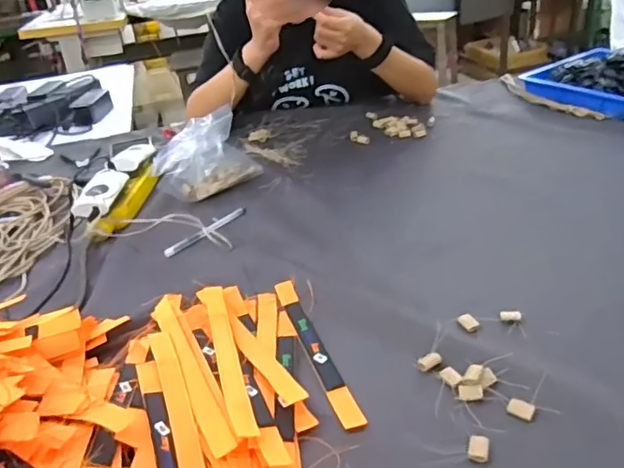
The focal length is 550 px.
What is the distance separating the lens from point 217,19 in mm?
1065

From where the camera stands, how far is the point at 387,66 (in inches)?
39.03

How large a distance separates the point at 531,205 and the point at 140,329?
0.55 meters

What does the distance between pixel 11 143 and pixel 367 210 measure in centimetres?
74.8

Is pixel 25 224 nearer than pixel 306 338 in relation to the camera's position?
No

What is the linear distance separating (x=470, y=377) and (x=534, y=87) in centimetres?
74.2

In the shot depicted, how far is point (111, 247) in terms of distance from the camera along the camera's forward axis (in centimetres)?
72.8

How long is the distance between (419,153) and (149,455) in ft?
2.10

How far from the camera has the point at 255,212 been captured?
791 mm

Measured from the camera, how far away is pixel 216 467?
0.42 metres

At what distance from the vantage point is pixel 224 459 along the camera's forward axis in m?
0.42

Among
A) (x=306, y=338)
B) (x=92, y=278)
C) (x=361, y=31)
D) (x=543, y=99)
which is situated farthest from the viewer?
(x=543, y=99)

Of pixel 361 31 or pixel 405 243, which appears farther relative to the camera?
pixel 361 31

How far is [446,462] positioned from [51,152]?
0.95 meters

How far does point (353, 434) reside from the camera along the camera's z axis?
1.488 feet

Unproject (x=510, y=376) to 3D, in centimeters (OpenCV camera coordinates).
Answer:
(17.3, 12.4, 48.0)

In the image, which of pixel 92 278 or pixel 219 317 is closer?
pixel 219 317

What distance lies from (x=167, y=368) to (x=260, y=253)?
225 mm

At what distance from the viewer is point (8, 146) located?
1055 millimetres

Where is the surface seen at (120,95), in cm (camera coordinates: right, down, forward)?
(-48.1, -34.9, 138.8)

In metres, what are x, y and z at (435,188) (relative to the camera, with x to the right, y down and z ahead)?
(0.181, -0.067, 0.809)

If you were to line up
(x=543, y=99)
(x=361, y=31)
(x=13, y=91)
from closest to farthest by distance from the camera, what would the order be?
(x=361, y=31) → (x=543, y=99) → (x=13, y=91)

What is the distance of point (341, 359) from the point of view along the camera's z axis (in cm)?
52.7
